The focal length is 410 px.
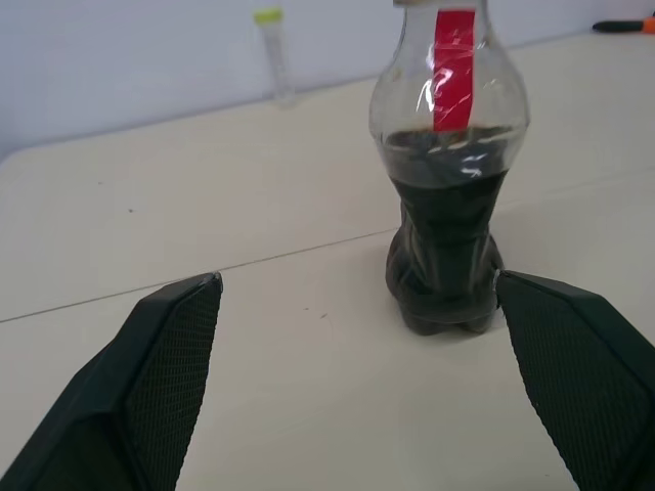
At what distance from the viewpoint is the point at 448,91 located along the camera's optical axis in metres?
0.142

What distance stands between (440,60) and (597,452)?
12.6 cm

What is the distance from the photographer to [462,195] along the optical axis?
0.150 m

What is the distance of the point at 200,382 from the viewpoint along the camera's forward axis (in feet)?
0.279

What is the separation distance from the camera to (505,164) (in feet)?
0.494

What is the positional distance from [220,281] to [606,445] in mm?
84

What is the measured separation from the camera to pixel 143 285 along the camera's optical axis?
28.9 cm

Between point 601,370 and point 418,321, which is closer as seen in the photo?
point 601,370

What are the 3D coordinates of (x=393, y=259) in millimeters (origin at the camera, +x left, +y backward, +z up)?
(-32, -202, -6)

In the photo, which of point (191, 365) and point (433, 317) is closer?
point (191, 365)

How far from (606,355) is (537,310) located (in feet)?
0.068

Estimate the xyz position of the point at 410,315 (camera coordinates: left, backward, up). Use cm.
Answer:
(-4.0, -19.9, -3.4)

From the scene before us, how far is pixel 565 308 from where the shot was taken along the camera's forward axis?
2.93 inches

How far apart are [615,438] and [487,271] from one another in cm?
13.1

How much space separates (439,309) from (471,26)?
116 mm

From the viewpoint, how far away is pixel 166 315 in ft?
0.230

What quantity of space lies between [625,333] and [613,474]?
2.2 cm

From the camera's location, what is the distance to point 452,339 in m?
0.209

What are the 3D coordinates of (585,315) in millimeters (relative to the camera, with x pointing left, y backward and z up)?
(-45, -70, -12)

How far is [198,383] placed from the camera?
0.084 meters

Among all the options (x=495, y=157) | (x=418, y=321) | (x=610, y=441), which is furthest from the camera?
(x=418, y=321)

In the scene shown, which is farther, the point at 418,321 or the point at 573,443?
the point at 418,321

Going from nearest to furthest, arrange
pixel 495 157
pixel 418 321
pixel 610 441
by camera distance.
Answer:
1. pixel 610 441
2. pixel 495 157
3. pixel 418 321
